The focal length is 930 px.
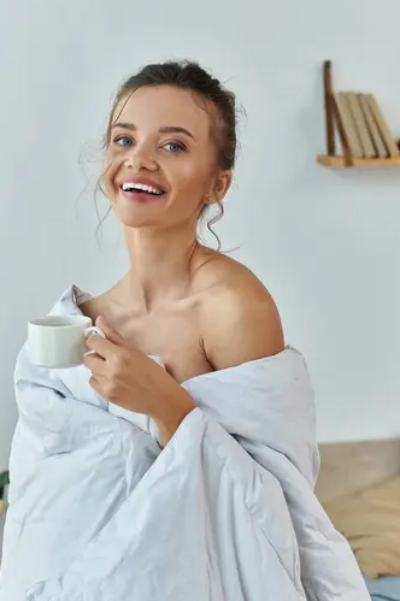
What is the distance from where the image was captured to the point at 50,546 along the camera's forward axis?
1265 millimetres

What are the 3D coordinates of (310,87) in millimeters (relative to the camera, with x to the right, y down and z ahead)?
(349, -676, 2949)

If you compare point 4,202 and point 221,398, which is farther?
point 4,202

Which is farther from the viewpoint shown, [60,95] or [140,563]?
[60,95]

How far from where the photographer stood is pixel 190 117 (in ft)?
4.41

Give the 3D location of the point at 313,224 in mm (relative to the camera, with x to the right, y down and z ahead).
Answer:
(367, -245, 3005)

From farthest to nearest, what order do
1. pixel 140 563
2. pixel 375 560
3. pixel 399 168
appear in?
pixel 399 168, pixel 375 560, pixel 140 563

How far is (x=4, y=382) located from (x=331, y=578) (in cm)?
170

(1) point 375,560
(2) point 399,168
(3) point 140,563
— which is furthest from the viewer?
(2) point 399,168

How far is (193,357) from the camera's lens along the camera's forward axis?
1.34 metres

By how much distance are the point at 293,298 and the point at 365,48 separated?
2.72ft

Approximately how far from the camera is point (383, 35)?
2.98 metres

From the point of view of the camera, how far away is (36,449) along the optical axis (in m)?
1.35

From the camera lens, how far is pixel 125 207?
1.31 meters

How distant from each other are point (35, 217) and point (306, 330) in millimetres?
944

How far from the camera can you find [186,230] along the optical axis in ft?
4.52

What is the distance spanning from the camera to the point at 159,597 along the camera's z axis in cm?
120

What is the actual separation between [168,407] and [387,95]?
207 centimetres

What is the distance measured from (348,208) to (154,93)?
177 cm

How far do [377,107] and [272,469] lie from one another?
191cm

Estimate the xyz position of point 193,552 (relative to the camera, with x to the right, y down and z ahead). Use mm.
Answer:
(-9, 325, 1206)

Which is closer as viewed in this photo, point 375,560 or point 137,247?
point 137,247

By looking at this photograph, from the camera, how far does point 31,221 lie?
276 cm
